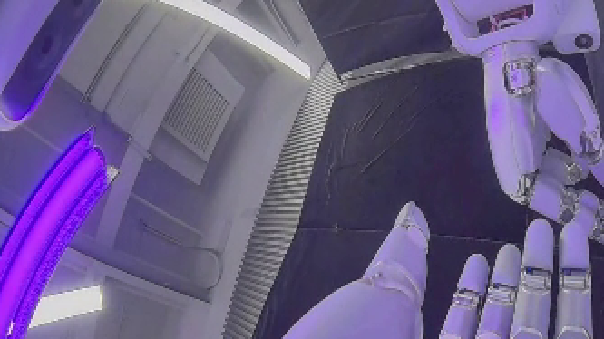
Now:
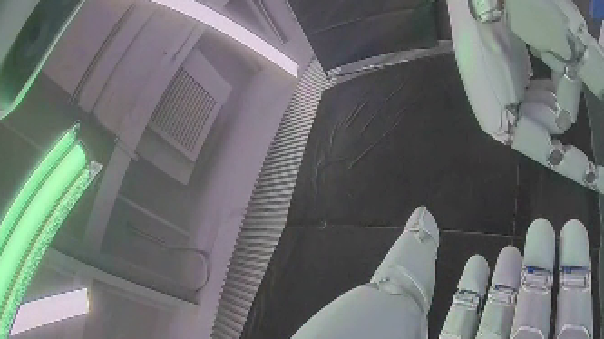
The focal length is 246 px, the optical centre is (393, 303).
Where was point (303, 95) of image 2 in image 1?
[316, 96]
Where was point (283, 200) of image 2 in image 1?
[296, 202]
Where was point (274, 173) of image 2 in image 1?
[287, 174]
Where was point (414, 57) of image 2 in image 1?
[426, 61]
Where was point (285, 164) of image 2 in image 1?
[298, 166]
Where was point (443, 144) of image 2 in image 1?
[455, 150]
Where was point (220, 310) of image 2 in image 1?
[232, 309]
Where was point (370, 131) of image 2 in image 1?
[383, 136]
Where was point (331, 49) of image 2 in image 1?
[343, 53]
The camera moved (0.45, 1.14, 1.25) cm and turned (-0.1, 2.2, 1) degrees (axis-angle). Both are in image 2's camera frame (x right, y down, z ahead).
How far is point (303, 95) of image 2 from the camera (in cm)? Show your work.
Same point in image 1: (316, 96)
Lens distortion: too large to triangulate
Estimated depth ~ 140.6 cm
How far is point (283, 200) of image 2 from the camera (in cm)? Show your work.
Same point in image 1: (296, 202)
Lens distortion: too large to triangulate
Estimated depth ~ 119.5 cm
